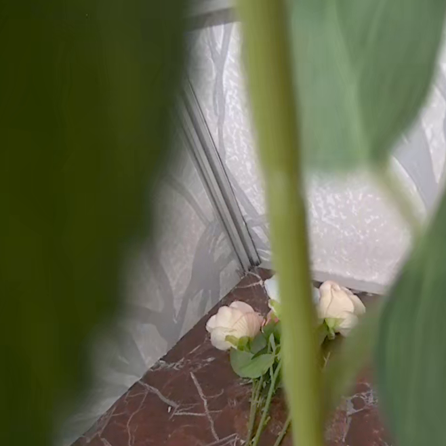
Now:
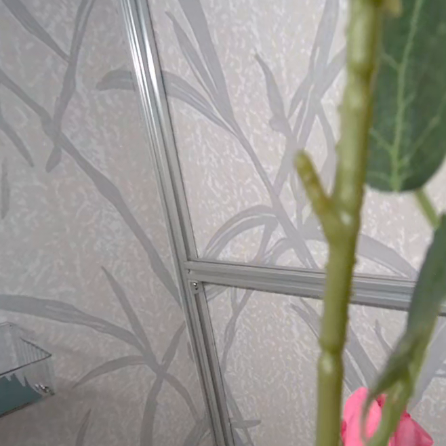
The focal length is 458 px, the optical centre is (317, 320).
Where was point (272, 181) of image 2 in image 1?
out of view
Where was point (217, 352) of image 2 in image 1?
[211, 132]
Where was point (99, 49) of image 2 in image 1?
out of view
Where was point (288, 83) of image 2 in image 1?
out of view
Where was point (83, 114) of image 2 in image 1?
out of view
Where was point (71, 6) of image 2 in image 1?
out of view
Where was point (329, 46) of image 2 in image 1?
out of view
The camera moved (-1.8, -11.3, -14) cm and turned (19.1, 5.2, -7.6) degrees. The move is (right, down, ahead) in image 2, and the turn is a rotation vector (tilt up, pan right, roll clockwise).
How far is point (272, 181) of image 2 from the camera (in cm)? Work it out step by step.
In image 1: out of view, so can't triangulate
Depth by eye ≈ 70.0 cm
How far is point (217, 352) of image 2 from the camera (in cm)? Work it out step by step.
In image 1: (211, 132)
Lens distortion: small, but non-square pixels can throw off triangulation
Depth by eye ≈ 91.7 cm
